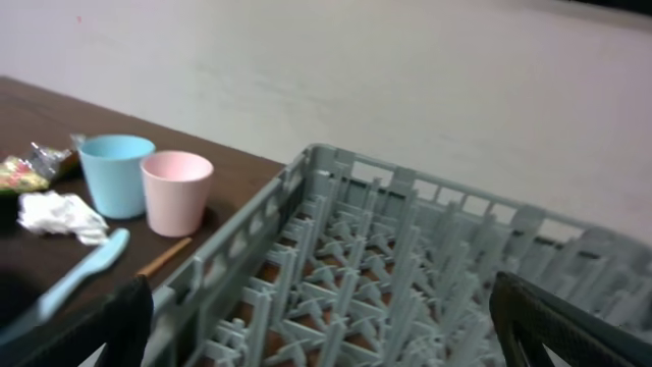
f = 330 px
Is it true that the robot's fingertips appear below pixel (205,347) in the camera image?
No.
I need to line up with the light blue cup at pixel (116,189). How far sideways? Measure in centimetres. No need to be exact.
Maybe 23 centimetres left.
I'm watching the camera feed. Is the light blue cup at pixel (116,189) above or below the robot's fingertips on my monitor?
The light blue cup at pixel (116,189) appears above the robot's fingertips in the photo.
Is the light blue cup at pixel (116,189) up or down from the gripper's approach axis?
Go down.
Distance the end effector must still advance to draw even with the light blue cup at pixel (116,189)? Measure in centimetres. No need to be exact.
Still 26 centimetres.
